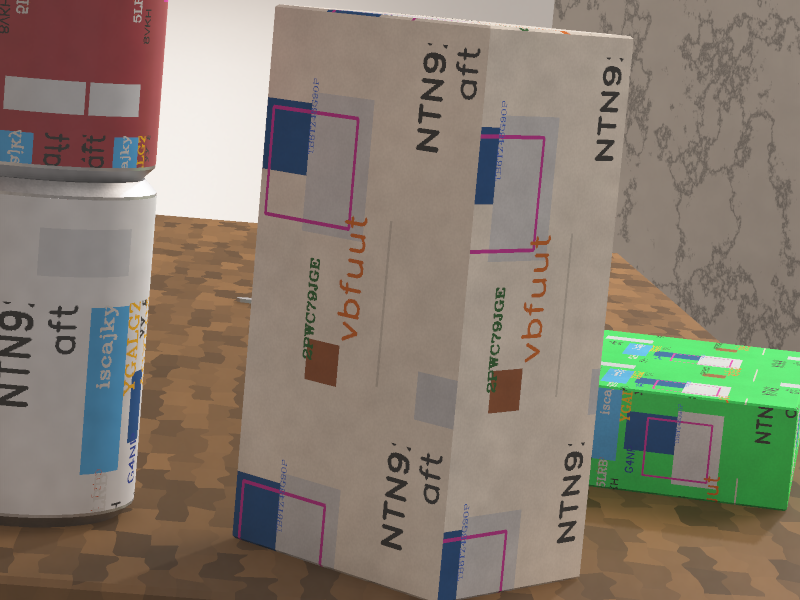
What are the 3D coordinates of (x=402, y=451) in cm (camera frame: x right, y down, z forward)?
(0.1, 4.5, 70.6)

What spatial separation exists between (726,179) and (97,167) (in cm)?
484.2

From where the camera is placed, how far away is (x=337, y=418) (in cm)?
72.4

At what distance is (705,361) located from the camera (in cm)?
97.0

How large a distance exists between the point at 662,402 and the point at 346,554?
198mm

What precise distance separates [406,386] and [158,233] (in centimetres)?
91.8

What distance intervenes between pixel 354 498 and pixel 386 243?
0.079 metres

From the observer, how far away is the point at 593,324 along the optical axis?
2.400ft

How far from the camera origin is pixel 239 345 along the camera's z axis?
3.783 ft

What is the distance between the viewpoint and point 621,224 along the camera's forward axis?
5914mm

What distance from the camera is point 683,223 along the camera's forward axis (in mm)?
5658

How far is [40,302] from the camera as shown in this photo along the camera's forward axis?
0.735 meters

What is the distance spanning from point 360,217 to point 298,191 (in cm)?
2.8

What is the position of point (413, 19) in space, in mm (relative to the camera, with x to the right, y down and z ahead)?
(4, -82, 697)

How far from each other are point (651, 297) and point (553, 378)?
780mm

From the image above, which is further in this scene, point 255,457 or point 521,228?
point 255,457

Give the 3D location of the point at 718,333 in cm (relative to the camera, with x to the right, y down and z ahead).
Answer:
(74.0, 7.8, 551.3)

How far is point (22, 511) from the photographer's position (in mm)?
744

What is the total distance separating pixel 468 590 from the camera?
0.708m
